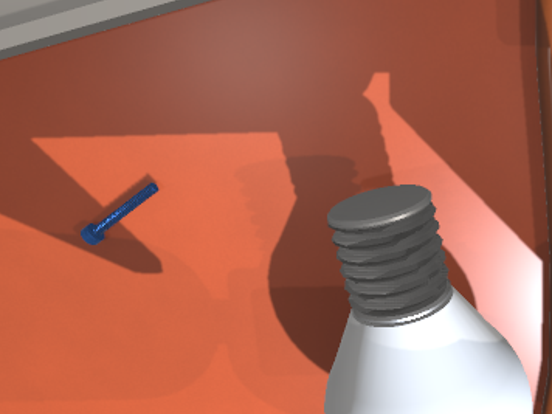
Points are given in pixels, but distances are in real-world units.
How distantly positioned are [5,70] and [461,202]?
0.411 feet

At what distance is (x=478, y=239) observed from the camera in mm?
152

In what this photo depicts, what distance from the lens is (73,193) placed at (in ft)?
0.561

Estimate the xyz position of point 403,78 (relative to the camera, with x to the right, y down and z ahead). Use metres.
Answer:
(0.034, -0.034, 0.143)

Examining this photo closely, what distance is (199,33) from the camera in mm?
151

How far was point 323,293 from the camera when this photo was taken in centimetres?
16.6

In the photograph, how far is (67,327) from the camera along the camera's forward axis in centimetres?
18.6

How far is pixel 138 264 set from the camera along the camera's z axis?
17.4cm

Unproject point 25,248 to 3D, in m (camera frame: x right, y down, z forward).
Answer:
(-0.071, 0.013, 0.180)

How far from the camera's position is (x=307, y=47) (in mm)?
146

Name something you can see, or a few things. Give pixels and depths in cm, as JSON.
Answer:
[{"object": "bolt", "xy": [98, 230], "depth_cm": 16.9}, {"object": "bulb", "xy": [417, 368], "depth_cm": 11.7}]

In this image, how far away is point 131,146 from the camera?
16.3 cm
